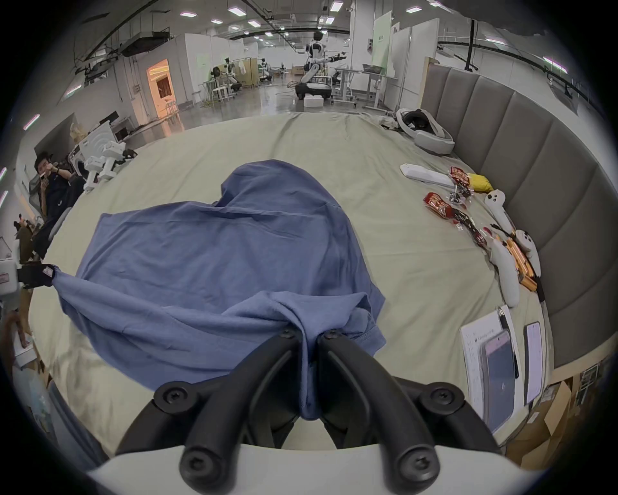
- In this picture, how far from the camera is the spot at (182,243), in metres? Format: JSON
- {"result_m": 0.251}
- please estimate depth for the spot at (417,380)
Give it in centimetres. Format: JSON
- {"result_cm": 14.8}
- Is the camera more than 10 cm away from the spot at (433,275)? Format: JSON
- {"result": true}
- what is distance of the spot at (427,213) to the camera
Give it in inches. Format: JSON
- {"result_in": 11.7}
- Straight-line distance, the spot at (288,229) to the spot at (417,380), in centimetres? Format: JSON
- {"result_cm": 26.3}
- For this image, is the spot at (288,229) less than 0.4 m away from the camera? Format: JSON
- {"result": true}
